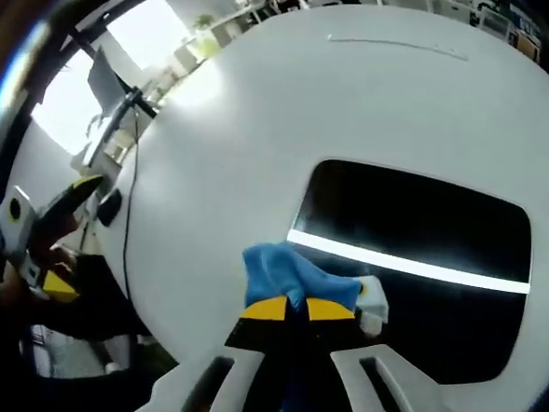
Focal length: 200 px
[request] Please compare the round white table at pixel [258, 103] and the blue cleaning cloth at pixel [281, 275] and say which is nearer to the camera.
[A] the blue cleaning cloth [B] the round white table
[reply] A
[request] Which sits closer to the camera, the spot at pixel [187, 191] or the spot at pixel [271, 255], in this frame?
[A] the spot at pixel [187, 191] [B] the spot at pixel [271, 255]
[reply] B
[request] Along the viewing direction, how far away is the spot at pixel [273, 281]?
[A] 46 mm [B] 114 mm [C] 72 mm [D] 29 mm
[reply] B
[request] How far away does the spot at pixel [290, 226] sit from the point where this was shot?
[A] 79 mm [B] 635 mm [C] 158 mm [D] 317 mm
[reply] C
